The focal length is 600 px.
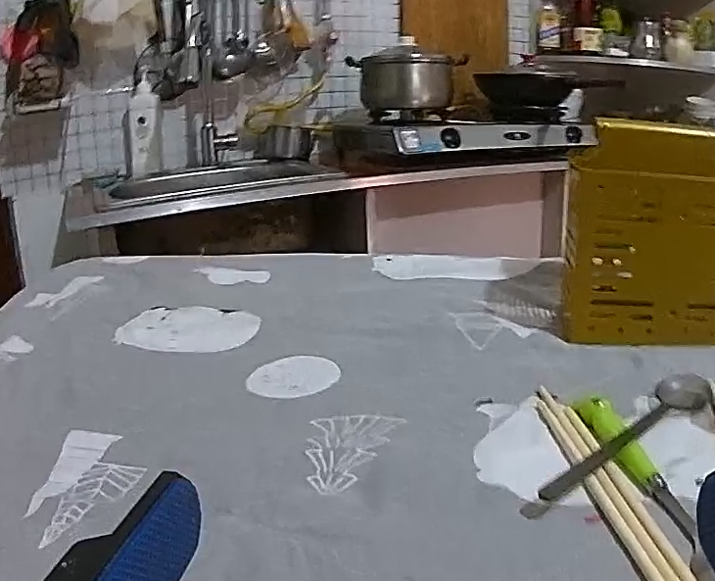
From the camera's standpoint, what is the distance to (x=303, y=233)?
131.0 cm

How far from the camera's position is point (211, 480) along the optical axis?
0.286 meters

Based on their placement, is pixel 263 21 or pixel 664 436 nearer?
pixel 664 436

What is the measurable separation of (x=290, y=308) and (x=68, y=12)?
1214 mm

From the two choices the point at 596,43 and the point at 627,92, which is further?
the point at 627,92

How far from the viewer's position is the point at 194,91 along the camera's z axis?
5.012 feet

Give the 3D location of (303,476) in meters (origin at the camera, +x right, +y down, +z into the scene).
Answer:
(-0.028, 0.091, 0.288)

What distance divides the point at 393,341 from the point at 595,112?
6.798ft

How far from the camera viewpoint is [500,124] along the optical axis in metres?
1.452

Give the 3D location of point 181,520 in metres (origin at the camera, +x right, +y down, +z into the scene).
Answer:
(-0.034, 0.042, 0.104)

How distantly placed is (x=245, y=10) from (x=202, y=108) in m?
0.295

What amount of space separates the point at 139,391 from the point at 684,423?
336mm

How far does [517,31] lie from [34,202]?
166.1cm

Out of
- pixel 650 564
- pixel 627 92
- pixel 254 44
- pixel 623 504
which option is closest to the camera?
pixel 650 564

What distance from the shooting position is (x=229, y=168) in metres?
1.493

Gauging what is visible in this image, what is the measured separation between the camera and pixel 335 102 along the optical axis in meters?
1.750

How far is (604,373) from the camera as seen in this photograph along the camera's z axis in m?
0.377

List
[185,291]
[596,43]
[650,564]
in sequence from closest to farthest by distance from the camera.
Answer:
[650,564] < [185,291] < [596,43]

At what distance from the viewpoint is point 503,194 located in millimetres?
1477

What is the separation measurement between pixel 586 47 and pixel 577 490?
78.75 inches

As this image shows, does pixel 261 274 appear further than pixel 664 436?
Yes

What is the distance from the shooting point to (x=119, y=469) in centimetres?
29.3

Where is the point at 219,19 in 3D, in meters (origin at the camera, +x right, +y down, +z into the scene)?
(-0.389, -0.726, 1.495)
